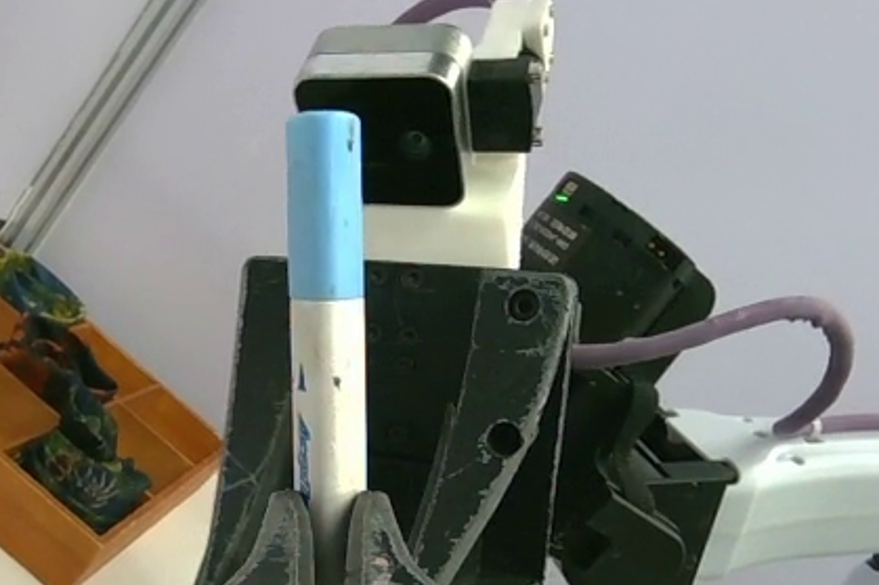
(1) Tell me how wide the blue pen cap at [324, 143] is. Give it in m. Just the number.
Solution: 0.011
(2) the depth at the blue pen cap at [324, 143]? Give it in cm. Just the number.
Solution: 12.3
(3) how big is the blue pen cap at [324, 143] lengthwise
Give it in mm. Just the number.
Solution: 28
